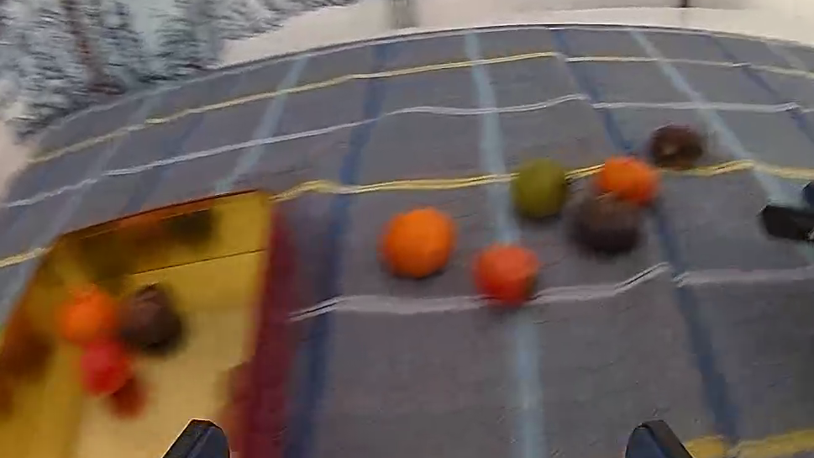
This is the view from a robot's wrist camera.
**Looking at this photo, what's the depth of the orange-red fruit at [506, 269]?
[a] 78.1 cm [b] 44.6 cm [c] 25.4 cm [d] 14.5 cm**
[c]

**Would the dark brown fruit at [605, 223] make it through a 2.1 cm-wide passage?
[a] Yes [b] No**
[b]

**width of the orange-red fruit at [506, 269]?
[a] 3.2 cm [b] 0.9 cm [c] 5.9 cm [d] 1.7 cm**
[a]

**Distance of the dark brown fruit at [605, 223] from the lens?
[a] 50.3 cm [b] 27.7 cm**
[b]

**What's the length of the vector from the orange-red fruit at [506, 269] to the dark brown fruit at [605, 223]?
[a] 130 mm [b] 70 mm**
[b]

